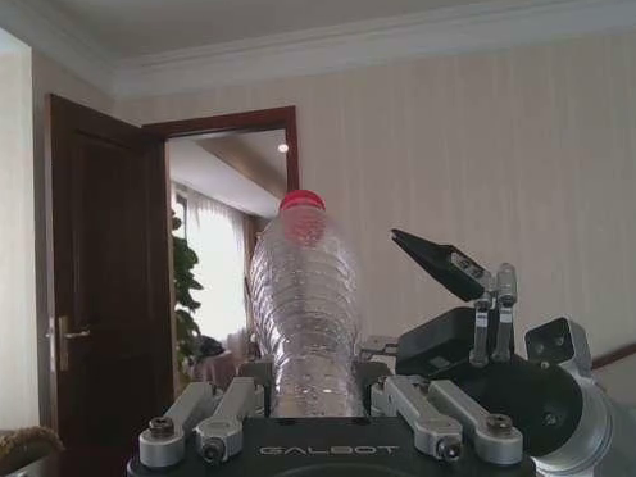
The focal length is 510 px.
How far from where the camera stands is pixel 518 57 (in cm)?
258.4

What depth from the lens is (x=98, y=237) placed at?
2.38 meters

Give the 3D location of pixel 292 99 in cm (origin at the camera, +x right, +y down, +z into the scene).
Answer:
(-14.0, -75.6, 277.5)

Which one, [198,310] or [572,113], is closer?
[572,113]

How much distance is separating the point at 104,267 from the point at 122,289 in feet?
0.54

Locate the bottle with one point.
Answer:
(307, 316)

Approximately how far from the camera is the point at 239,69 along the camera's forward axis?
9.301 ft

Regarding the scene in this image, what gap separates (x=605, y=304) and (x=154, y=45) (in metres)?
2.67

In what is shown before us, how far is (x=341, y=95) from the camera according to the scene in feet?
8.95

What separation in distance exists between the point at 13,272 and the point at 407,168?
1952 millimetres

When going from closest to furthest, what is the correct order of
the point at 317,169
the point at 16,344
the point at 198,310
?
the point at 16,344 → the point at 317,169 → the point at 198,310

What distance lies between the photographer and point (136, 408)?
254.6cm

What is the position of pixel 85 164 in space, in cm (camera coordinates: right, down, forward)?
(-110.6, -35.1, 234.3)

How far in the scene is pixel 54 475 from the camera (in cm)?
75.0

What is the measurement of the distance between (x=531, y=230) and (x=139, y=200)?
202.6 centimetres

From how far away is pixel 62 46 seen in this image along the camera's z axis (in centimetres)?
243.5

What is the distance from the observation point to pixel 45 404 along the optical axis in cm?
210.5

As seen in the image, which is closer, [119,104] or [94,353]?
[94,353]
